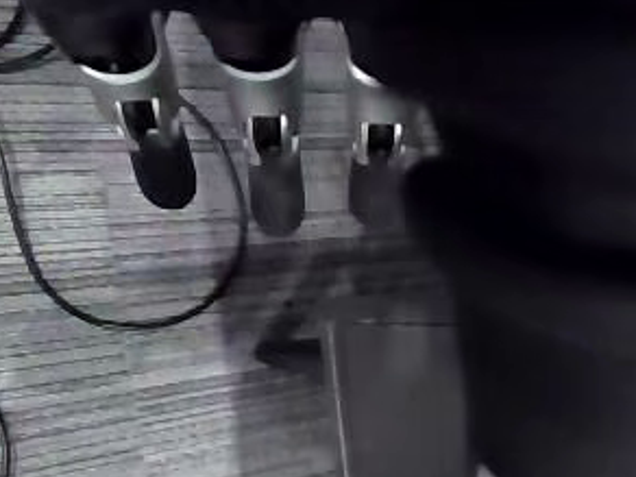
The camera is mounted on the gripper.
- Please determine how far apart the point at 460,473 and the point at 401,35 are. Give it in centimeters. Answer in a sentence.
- A string stretched from the point at 460,473 to the point at 401,35 would measure 26.8 cm.
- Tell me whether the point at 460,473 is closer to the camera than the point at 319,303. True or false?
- True
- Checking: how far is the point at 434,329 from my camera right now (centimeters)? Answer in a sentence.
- The camera sees the point at 434,329 at a depth of 29.9 cm.
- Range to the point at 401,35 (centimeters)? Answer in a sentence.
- From the viewpoint of this photo, the point at 401,35 is 5.5 cm away.
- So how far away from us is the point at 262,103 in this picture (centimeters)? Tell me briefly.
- The depth at the point at 262,103 is 14.1 cm.
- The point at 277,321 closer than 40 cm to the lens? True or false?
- False
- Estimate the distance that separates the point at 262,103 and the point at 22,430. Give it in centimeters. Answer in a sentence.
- The distance separating the point at 262,103 and the point at 22,430 is roughly 51.3 cm.
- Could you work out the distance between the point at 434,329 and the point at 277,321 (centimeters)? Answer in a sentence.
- Going straight from the point at 434,329 to the point at 277,321 covers 36.9 cm.
